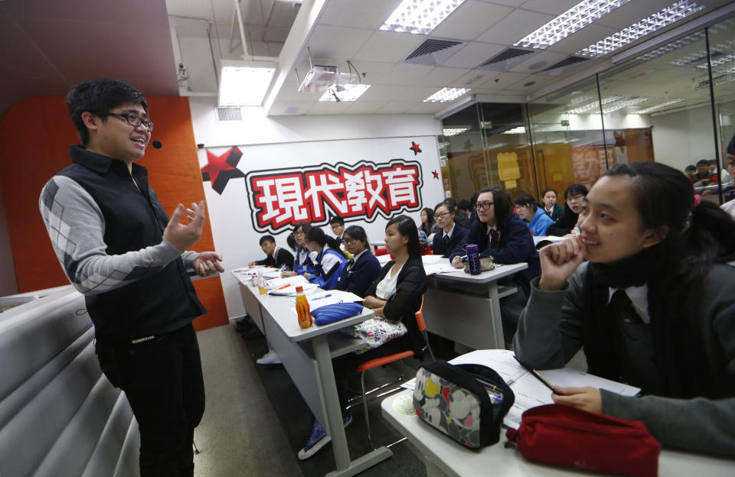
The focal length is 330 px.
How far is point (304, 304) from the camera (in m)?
1.65
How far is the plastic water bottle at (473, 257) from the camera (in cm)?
236.7
